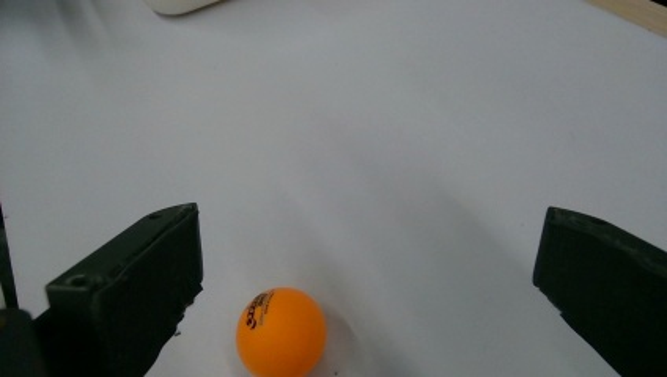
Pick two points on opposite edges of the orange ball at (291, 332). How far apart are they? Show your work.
Actual size ≈ 3.9 cm
Endpoints: (236, 332), (327, 332)
Apparent size = 327 - 236 = 91 px
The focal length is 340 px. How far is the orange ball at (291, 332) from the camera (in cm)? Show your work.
Distance from the camera = focal length * actual size / apparent size = 340 * 3.9 / 91 = 14.6 cm
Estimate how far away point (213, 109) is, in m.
0.264
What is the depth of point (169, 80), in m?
0.284
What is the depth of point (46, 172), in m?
0.237
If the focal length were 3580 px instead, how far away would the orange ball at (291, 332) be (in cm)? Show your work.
Distance from the camera = focal length * actual size / apparent size = 3580 * 3.9 / 91 = 153.4 cm
